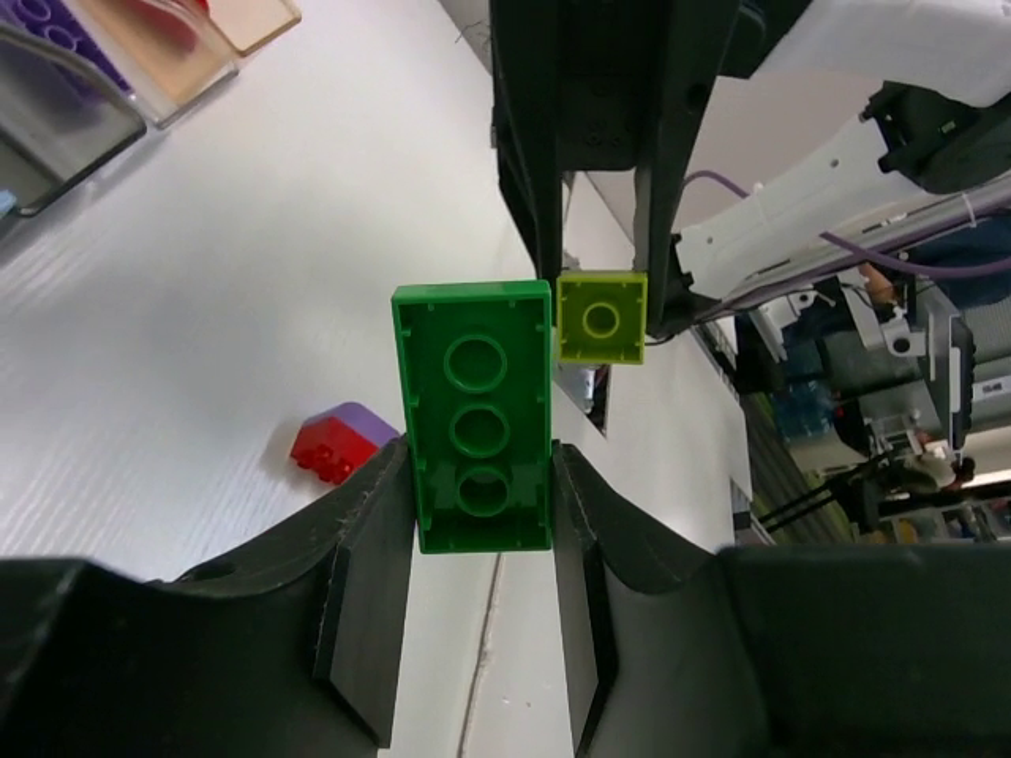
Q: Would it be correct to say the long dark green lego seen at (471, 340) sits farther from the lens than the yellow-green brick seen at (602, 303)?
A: no
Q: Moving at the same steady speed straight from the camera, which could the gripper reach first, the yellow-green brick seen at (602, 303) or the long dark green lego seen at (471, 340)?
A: the long dark green lego
